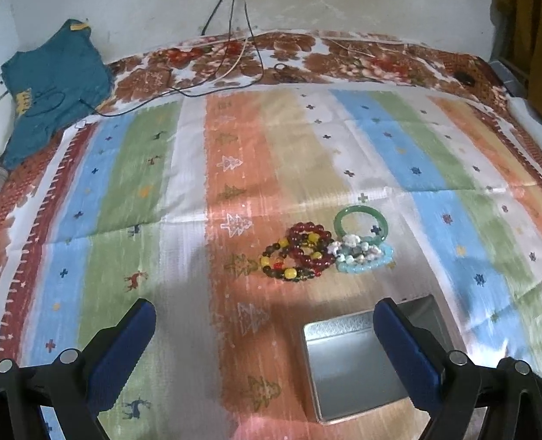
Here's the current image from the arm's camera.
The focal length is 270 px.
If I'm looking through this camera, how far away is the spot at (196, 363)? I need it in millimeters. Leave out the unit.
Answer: 238
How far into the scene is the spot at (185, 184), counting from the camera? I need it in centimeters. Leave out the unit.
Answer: 41.1
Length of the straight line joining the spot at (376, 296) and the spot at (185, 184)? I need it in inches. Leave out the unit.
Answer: 12.7
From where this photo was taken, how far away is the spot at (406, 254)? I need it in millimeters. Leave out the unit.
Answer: 330
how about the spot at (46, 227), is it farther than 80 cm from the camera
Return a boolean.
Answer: false
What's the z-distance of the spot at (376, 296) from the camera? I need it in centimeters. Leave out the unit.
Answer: 29.9
